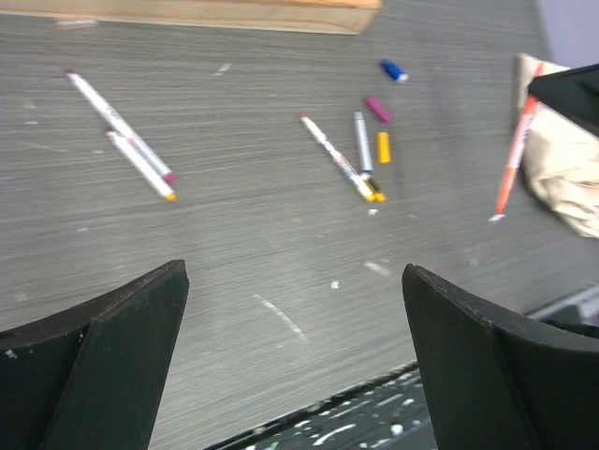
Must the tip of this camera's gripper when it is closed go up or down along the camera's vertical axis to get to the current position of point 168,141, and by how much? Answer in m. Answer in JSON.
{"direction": "up", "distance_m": 0.102}

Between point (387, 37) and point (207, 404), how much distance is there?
20.31 inches

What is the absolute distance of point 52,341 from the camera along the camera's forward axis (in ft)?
0.225

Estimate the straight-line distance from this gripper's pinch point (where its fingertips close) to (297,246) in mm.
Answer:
258

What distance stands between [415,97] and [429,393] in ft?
1.597

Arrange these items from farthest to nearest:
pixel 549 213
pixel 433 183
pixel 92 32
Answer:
1. pixel 549 213
2. pixel 433 183
3. pixel 92 32

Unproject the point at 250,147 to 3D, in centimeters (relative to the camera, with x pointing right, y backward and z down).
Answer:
(-5.4, -40.2, -8.6)

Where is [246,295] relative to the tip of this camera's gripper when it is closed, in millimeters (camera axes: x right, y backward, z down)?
(-52, -225, 54)

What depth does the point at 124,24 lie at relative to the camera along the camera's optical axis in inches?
14.23

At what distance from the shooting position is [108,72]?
0.349m

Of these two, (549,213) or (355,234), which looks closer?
(355,234)

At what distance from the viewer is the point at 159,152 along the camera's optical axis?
1.176 feet

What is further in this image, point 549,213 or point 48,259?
point 549,213

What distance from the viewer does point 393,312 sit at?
45.1 centimetres

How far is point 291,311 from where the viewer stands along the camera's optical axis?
0.393 metres

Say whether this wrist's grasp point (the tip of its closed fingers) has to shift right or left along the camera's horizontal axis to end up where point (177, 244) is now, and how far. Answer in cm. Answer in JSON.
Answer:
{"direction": "left", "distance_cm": 11.6}

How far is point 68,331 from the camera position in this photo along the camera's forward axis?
7.7 centimetres

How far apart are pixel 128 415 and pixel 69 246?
266 millimetres

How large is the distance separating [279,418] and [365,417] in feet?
0.346

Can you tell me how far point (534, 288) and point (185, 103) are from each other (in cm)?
57.6

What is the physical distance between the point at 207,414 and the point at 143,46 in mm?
365

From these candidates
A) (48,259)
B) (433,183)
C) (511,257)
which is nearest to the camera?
(48,259)

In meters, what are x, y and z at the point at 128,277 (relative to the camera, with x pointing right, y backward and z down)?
(-0.155, -0.330, 0.046)

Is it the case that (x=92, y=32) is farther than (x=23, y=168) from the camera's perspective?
Yes

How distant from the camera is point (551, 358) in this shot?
0.062m

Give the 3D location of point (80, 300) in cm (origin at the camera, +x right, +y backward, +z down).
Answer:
(-18.8, -31.1, 6.3)

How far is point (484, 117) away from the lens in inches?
23.13
